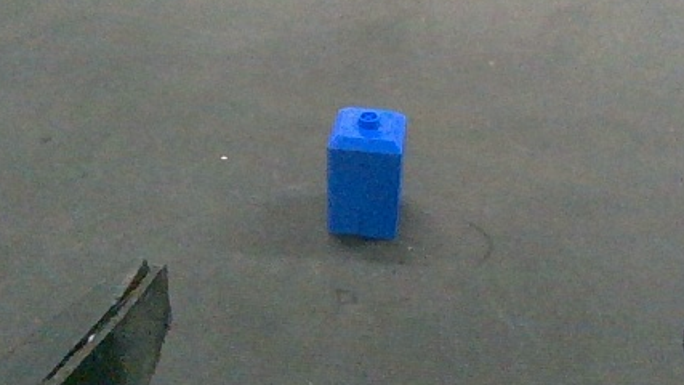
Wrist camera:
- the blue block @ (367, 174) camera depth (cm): 39.3
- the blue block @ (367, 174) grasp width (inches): 1.8
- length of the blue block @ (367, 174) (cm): 8.3
